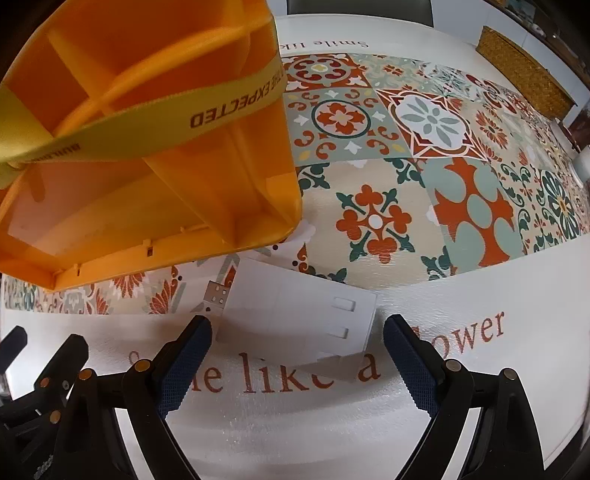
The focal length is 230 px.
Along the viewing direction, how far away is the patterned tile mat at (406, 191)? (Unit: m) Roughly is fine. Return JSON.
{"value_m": 0.14}
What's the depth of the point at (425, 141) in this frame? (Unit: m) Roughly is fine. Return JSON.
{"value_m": 0.16}
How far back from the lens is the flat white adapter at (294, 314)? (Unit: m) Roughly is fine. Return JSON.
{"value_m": 0.11}
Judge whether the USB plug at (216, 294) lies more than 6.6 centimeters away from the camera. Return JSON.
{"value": true}
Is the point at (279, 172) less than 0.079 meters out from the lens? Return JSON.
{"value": false}
